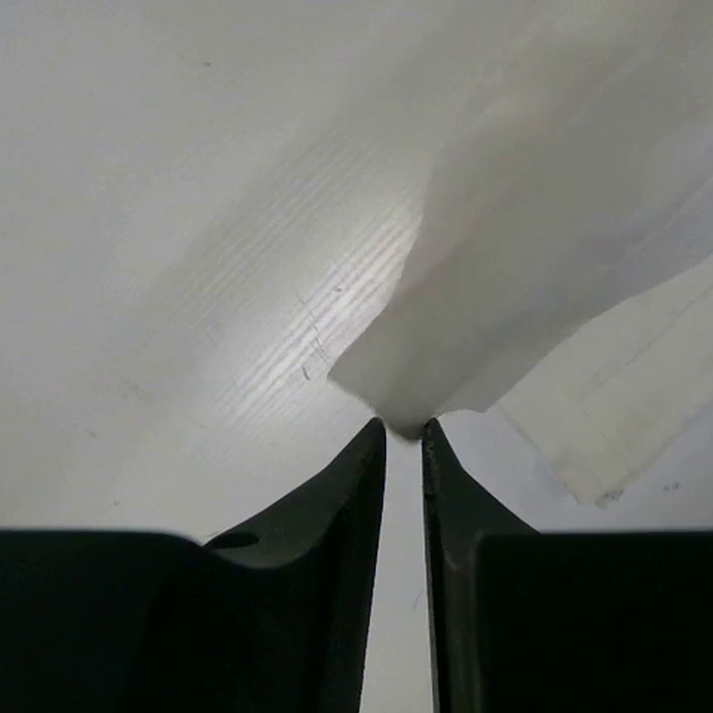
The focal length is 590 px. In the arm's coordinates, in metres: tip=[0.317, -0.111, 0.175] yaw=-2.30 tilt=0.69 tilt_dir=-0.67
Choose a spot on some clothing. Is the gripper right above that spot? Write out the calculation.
Clothing: at (618, 222)
Spot straight below the gripper: (429, 337)
Offset right in the image ≈ 0.091 m
Offset up in the image ≈ 0.059 m
Image right, in the arm's axes = (cos(yaw), sin(yaw)) = (cos(-2.30), sin(-2.30)) = (-0.666, -0.746)
Image up, in the arm's axes = (-sin(yaw), cos(yaw)) = (0.746, -0.666)
Move = offset right * image right + offset up * image up = 0.091 * (-0.666, -0.746) + 0.059 * (0.746, -0.666) = (-0.017, -0.107) m
New position = tip + move = (0.317, -0.111) + (-0.017, -0.107) = (0.300, -0.218) m
Length of the move = sqrt((-0.017)^2 + (-0.107)^2) = 0.108 m
Lined up (within 0.02 m)? 0.108 >= 0.02, so no
